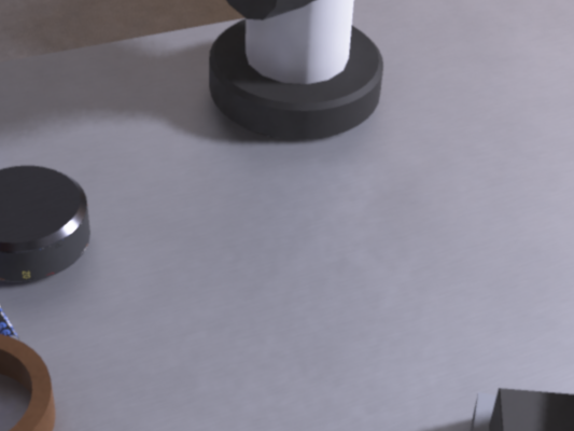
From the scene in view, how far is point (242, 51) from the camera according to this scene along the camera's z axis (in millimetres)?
890

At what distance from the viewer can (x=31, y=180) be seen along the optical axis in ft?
2.505

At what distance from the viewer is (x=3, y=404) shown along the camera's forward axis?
666mm

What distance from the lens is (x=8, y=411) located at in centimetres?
66.3

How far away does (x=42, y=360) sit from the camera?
66.1 cm

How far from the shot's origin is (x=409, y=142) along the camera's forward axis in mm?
869

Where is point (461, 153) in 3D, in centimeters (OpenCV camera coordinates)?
(13.4, -4.8, 86.2)

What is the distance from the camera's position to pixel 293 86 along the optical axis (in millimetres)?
858

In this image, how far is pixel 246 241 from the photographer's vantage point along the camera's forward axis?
0.778 metres

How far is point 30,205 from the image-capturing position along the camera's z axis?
2.444ft
